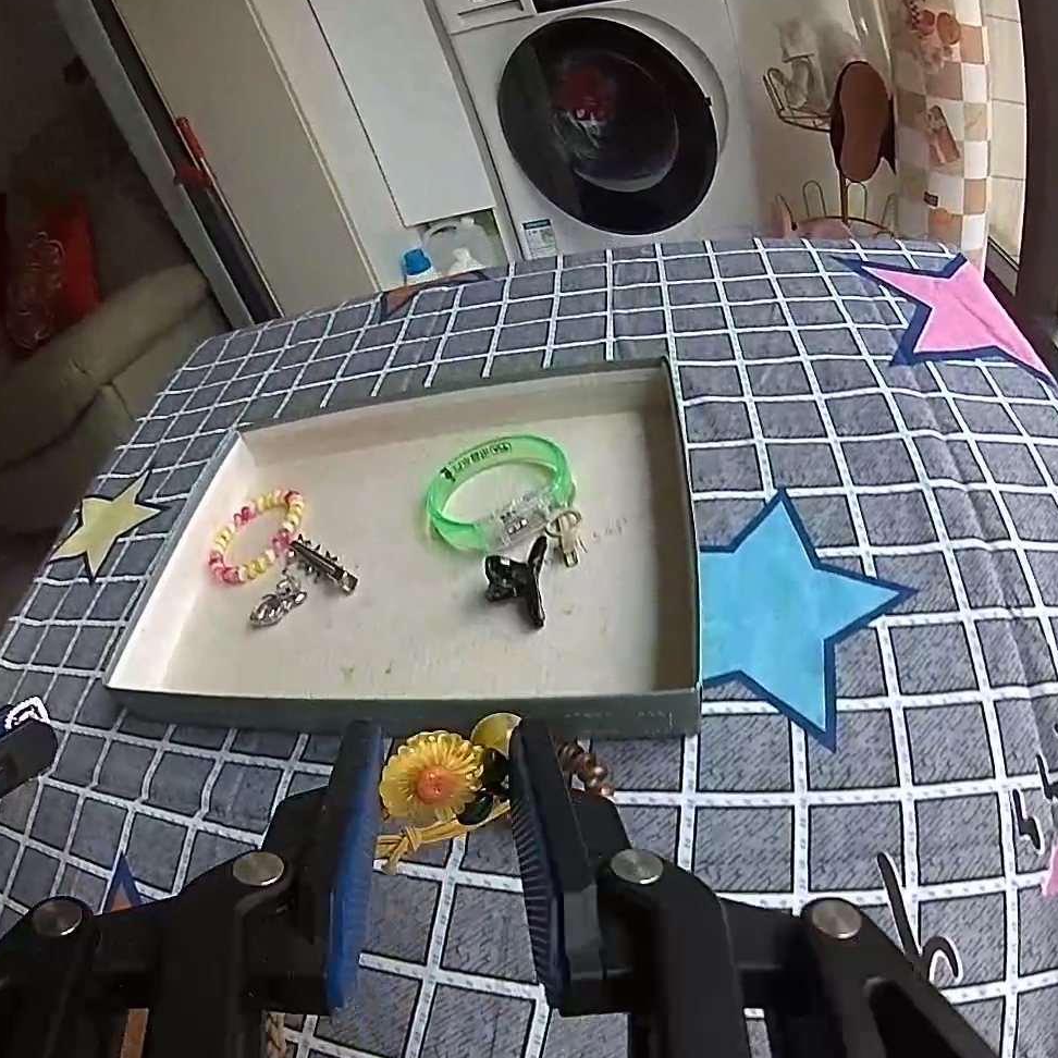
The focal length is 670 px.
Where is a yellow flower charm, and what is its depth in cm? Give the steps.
Position in the image: (432, 775)
Edge pixels: (419, 824), (443, 731)
Apparent span = sqrt((443 - 419)^2 + (824 - 731)^2) = 96 px
Real span ≈ 1.8 cm
Distance = focal length * real span / apparent span = 670 * 1.8 / 96 = 12.6 cm
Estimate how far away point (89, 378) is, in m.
1.097
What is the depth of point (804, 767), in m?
0.217
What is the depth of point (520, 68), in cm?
108.3
